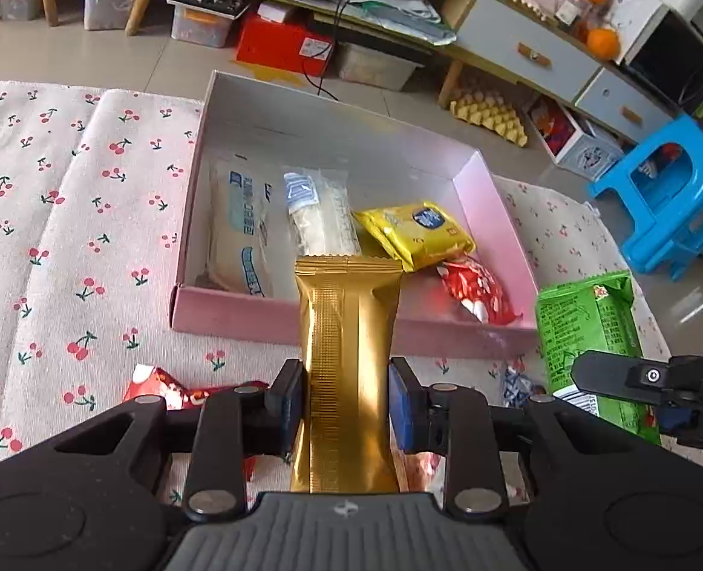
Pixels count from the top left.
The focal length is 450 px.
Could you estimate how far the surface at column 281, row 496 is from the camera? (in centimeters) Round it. approx. 6cm
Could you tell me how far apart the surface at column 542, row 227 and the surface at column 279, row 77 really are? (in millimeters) approx. 776mm
